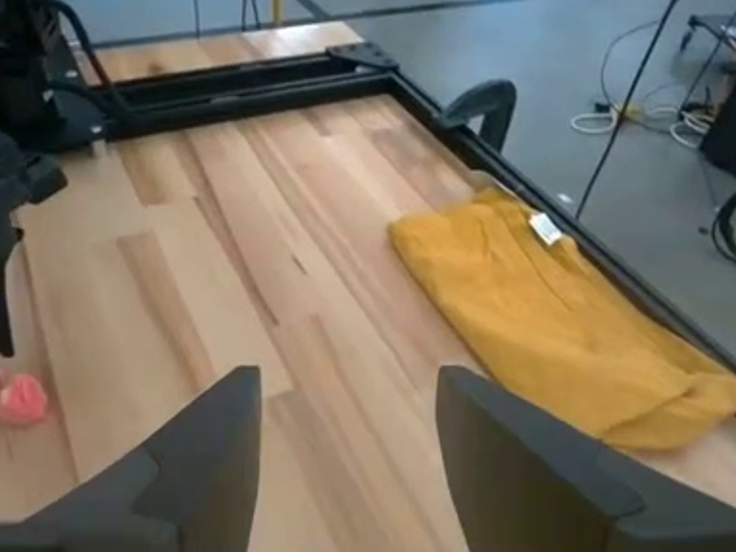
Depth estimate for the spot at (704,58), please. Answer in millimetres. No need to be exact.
3002

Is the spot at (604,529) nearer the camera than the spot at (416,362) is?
yes

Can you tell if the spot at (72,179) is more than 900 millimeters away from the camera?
no

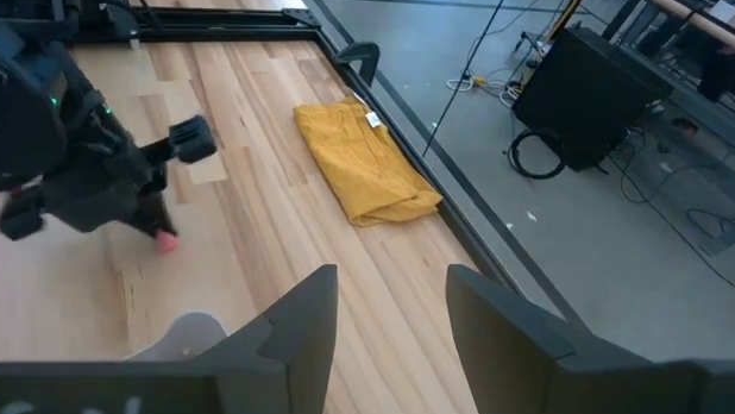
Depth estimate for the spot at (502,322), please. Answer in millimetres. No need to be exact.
74

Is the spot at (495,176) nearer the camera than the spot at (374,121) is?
no

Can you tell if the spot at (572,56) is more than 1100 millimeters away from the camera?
yes

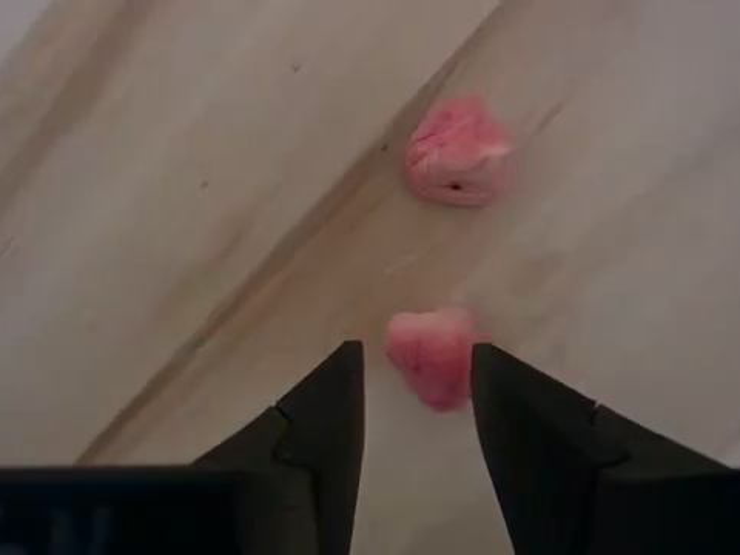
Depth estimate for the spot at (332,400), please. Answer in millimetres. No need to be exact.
77

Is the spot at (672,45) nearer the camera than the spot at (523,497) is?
no

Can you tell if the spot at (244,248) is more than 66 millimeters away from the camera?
yes

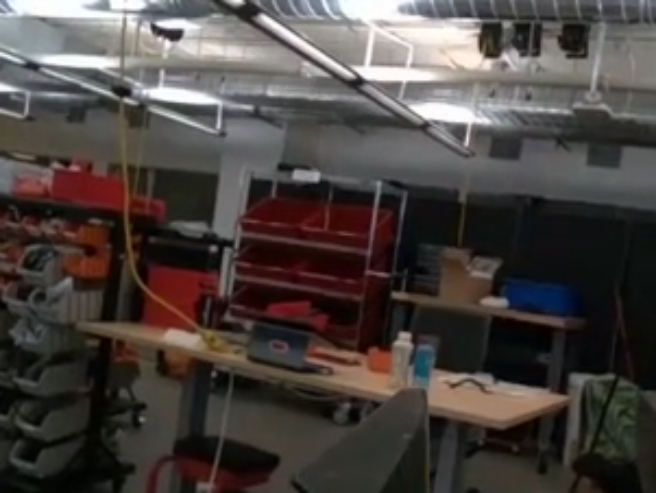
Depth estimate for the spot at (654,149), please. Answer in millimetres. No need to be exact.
4840

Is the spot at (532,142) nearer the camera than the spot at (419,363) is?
no

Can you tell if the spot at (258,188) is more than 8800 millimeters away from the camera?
no

